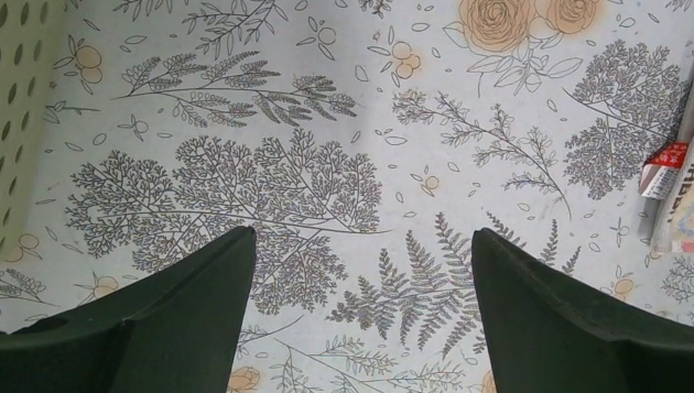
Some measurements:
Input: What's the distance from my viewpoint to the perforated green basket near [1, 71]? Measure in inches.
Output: 6.4 in
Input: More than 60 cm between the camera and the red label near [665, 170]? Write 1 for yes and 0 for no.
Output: 0
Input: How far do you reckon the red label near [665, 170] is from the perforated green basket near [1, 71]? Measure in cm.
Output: 32.6 cm
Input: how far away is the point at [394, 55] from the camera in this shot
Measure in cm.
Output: 22.7 cm
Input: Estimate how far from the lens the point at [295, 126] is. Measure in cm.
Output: 23.4 cm
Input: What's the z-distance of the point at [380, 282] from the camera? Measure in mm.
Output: 275 mm
